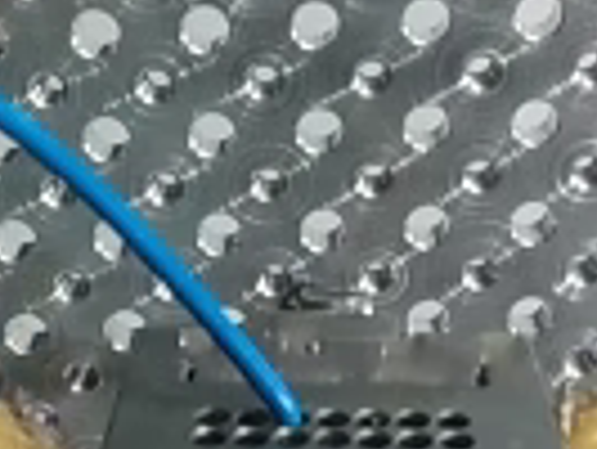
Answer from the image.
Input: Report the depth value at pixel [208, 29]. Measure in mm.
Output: The camera is 244 mm from pixel [208, 29].
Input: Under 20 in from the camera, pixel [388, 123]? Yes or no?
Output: yes
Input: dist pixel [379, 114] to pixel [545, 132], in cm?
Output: My estimate is 3.1 cm.
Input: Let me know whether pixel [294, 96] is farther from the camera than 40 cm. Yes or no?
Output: no
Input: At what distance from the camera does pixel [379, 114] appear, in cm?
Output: It's roughly 24.9 cm from the lens.
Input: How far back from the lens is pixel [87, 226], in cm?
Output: It's roughly 25.8 cm from the lens.
